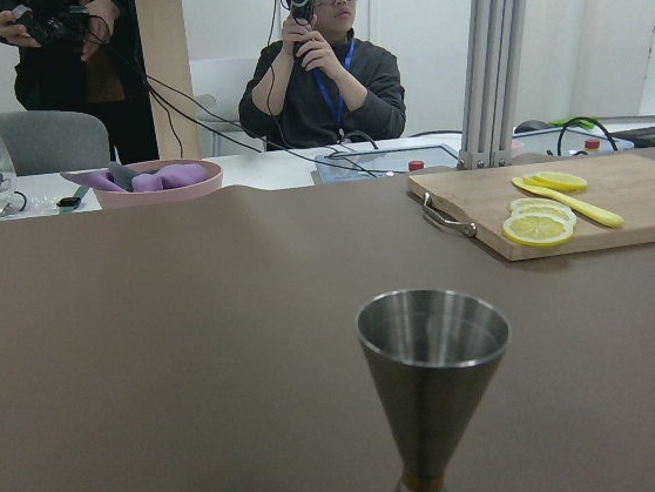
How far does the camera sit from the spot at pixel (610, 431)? The image puts the spot at pixel (610, 431) at a depth of 0.285 m.
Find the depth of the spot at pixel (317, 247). The depth at the spot at pixel (317, 247) is 0.531 m.
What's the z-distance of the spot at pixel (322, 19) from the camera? The range from the camera to the spot at pixel (322, 19) is 1.413 m.
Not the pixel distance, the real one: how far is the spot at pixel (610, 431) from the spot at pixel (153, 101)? Measured in 3D, the distance from the spot at pixel (610, 431) to the spot at pixel (153, 101) is 1.119 m.
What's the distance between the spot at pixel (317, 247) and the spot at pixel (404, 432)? The direct distance between the spot at pixel (317, 247) and the spot at pixel (404, 432) works out to 0.366 m.
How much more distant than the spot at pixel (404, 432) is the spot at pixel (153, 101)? From the viewpoint, the spot at pixel (153, 101) is farther than the spot at pixel (404, 432) by approximately 1.012 m.
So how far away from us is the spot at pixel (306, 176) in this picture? The spot at pixel (306, 176) lies at roughly 1.155 m from the camera.
